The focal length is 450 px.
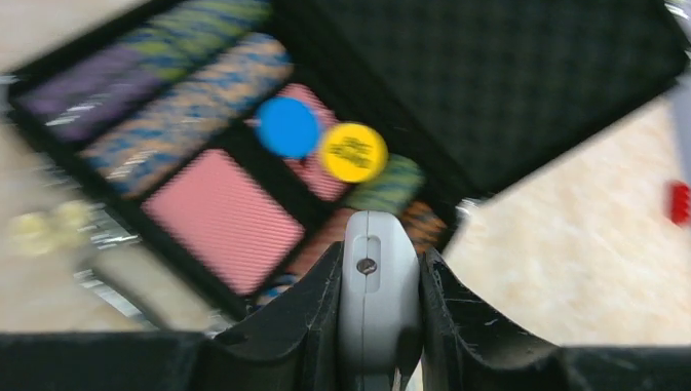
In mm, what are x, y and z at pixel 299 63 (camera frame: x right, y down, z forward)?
(-38, -110, 375)

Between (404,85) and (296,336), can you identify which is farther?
(404,85)

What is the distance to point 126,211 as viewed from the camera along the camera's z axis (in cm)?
27.7

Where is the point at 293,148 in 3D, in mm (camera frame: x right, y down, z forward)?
(-40, -37, 352)

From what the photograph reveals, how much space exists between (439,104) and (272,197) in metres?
0.163

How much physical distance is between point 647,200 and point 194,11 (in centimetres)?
64.4

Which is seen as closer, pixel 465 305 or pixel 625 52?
pixel 465 305

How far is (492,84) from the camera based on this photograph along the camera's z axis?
0.355 meters

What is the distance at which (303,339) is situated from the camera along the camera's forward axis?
75 mm

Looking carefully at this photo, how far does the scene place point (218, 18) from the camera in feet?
1.083

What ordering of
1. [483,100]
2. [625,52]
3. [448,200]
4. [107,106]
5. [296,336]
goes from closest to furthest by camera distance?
[296,336] → [107,106] → [625,52] → [483,100] → [448,200]

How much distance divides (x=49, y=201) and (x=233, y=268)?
4.74 inches

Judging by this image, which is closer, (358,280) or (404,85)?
(358,280)

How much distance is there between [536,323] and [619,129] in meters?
0.363

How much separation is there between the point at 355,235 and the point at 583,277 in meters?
0.493

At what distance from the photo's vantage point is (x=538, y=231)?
0.496 m

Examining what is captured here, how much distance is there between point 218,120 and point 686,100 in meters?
0.840

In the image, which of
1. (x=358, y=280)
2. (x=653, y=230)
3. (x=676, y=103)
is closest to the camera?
(x=358, y=280)

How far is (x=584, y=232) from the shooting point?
1.750ft

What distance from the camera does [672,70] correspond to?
296 mm

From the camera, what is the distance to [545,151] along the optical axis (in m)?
0.365

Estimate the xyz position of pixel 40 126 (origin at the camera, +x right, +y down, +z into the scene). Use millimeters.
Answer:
(-173, -39, 266)

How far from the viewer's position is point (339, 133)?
0.369 meters
